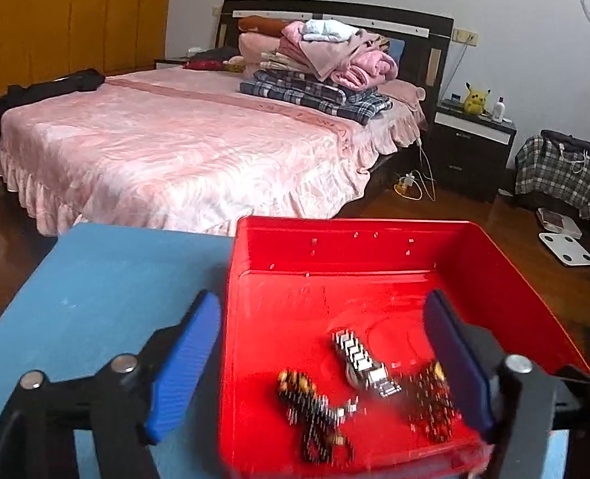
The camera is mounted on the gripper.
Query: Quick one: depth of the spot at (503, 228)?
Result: 5.1 feet
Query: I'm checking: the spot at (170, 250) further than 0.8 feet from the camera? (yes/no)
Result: Yes
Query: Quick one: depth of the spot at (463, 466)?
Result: 0.6 feet
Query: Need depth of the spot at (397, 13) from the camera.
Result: 6.2 feet
